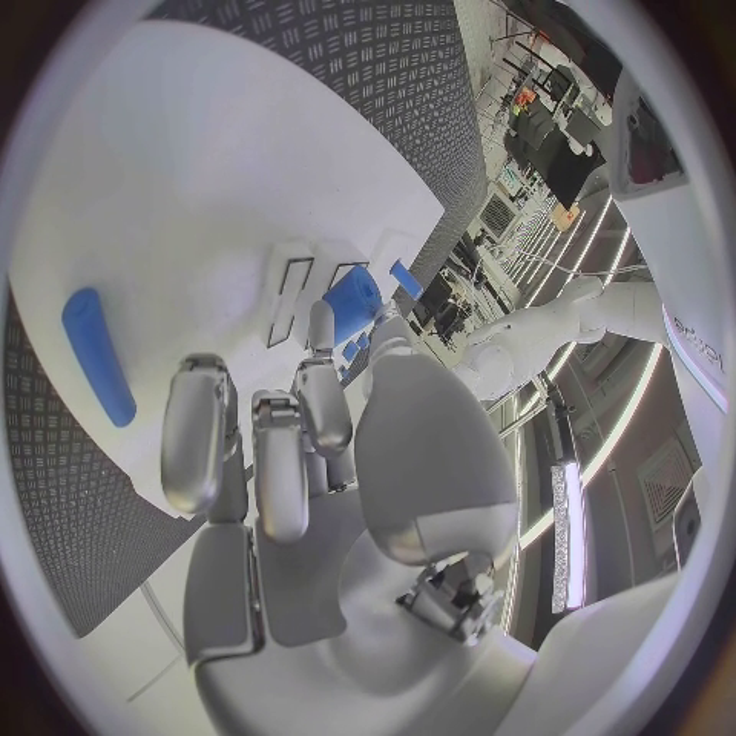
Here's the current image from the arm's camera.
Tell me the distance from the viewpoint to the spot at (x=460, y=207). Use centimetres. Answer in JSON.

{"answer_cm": 32.7}

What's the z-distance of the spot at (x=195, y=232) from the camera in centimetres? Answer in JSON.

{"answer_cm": 5.6}

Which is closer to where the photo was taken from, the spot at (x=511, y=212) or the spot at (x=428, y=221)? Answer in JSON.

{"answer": "spot at (x=428, y=221)"}

